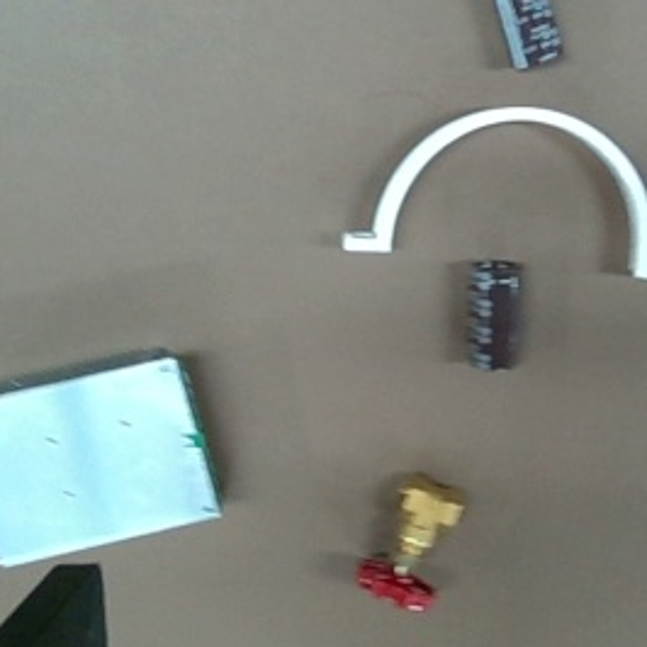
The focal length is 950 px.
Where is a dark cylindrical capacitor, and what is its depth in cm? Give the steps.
Location: (494, 278)
Edges: (491, 368), (495, 262)
Span in pixels = sqrt((495 - 491)^2 + (368 - 262)^2) = 106 px
True span: about 6.3 cm
Depth = focal length * true span / span in pixels = 950 * 6.3 / 106 = 56.5 cm
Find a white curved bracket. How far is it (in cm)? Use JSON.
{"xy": [375, 239], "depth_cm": 53.8}
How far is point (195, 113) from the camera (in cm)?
53.8
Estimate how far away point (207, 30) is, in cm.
53.0
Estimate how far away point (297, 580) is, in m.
0.601
